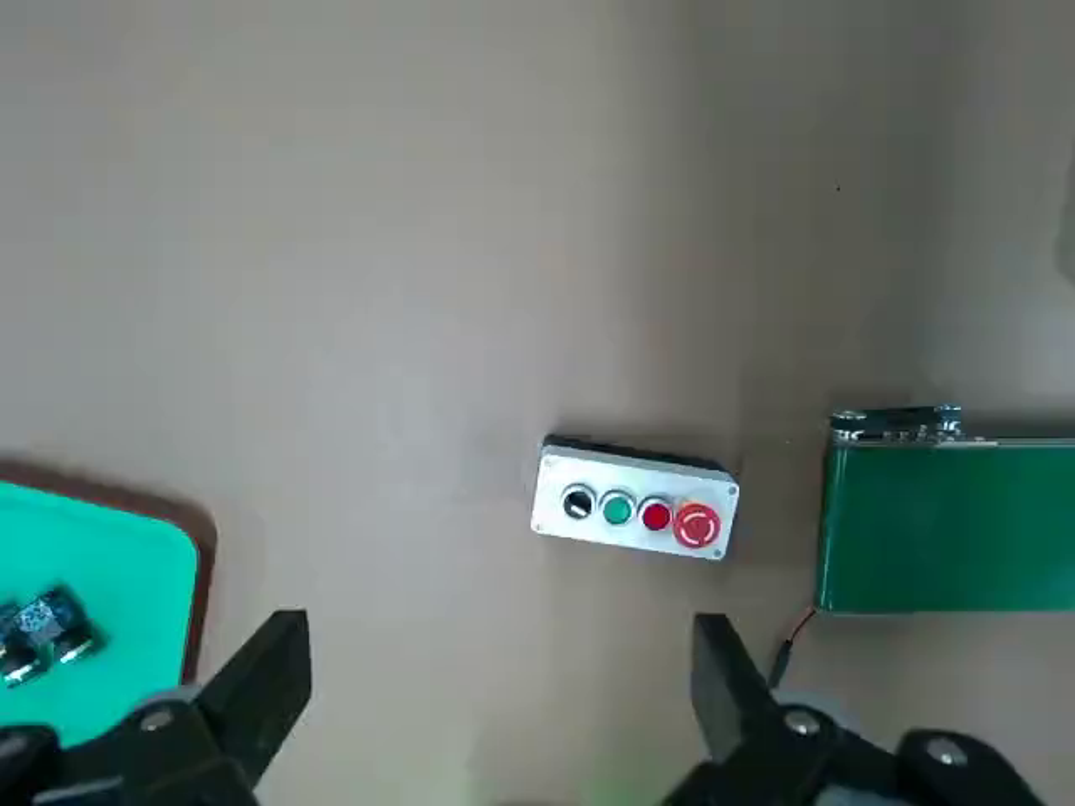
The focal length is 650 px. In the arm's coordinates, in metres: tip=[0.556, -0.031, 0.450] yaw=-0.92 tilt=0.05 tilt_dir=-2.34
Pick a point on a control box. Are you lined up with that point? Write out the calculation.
Control box: pixel (598, 494)
Going straight down, the gripper lands at: (535, 379)
Error right in the image ≈ 0.054 m
Error up in the image ≈ -0.090 m
Image right, in the arm's axes = (cos(yaw), sin(yaw)) = (cos(-0.92), sin(-0.92)) = (0.606, -0.796)
Image up, in the arm's axes = (-sin(yaw), cos(yaw)) = (0.796, 0.606)
Move = error right × image right + error up × image up = 0.054 × (0.606, -0.796) + (-0.090) × (0.796, 0.606) = (-0.039, -0.098) m
Goal = tip + move = (0.556, -0.031) + (-0.039, -0.098) = (0.517, -0.129) m
Distance to move = √((-0.039)² + (-0.098)²) = 0.105 m
Lined up (within 0.02 m)? 0.105 ≥ 0.02, so no
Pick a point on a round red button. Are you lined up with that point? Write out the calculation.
Round red button: pixel (696, 521)
Going straight down, the gripper lands at: (535, 379)
Error right in the image ≈ 0.132 m
Error up in the image ≈ -0.108 m
Image right, in the arm's axes = (cos(yaw), sin(yaw)) = (cos(-0.92), sin(-0.92)) = (0.606, -0.796)
Image up, in the arm's axes = (-sin(yaw), cos(yaw)) = (0.796, 0.606)
Move = error right × image right + error up × image up = 0.132 × (0.606, -0.796) + (-0.108) × (0.796, 0.606) = (-0.006, -0.171) m
Goal = tip + move = (0.556, -0.031) + (-0.006, -0.171) = (0.550, -0.202) m
Distance to move = √((-0.006)² + (-0.171)²) = 0.171 m
Lined up (within 0.02 m)? 0.171 ≥ 0.02, so no
